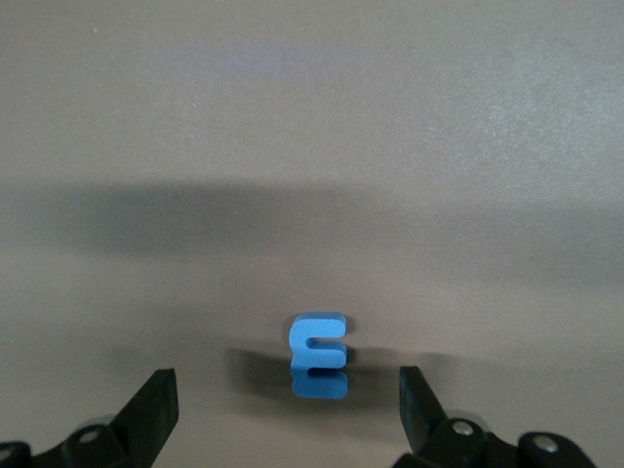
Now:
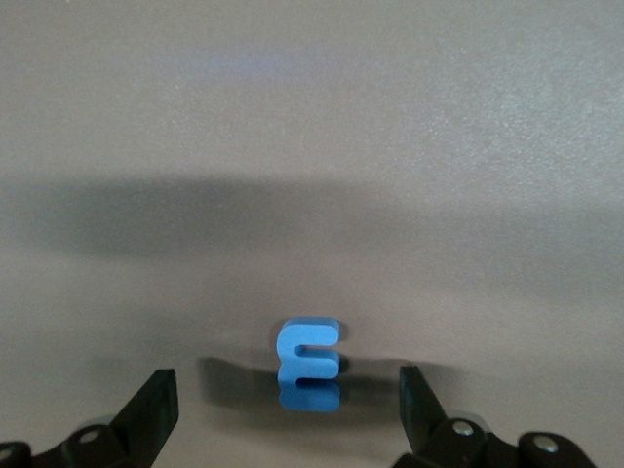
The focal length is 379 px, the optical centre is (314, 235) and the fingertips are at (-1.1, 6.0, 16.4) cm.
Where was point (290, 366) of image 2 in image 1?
[302, 357]
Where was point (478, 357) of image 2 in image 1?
[475, 346]
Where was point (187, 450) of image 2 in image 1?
[207, 436]
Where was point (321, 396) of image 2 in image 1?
[330, 384]
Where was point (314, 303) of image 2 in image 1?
[322, 299]
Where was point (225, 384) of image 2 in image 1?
[241, 374]
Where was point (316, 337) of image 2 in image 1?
[325, 331]
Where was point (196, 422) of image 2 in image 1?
[214, 409]
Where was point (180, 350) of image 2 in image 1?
[198, 343]
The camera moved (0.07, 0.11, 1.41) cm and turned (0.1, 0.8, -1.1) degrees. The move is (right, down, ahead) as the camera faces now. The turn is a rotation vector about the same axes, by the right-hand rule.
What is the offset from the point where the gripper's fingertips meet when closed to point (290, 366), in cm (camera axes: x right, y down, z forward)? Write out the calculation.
Same point in image 1: (302, 357)
Lens distortion: small
With the camera's turn undone = (302, 357) rotated by (-0.1, -0.8, 1.1) degrees = (294, 357)
Parallax in y = 357 - 366 = -9 px, too small to triangulate
Depth by eye ~ 14.8 cm
Right of the camera = (x - centre x) * depth / focal length = (290 - 314) * 14.8 / 379 = -0.9 cm
Down from the camera = (y - centre y) * depth / focal length = (366 - 235) * 14.8 / 379 = 5.1 cm
Offset = (right, down, depth) - fingertips = (-0.9, 5.1, 14.8) - (-1.1, 6.0, 16.4) = (0.2, -0.9, -1.6) cm
Between the fingers? maybe
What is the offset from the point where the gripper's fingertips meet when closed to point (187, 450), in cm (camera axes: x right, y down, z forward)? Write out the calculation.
Same point in image 1: (207, 436)
Lens distortion: small, but there's too little parallax to triangulate reliably
Depth by eye ~ 17.0 cm
Right of the camera ~ -5.7 cm
Down from the camera ~ 9.8 cm
Offset = (right, down, depth) - fingertips = (-5.7, 9.8, 17.0) - (-1.1, 6.0, 16.4) = (-4.6, 3.8, 0.6) cm
Between the fingers? no
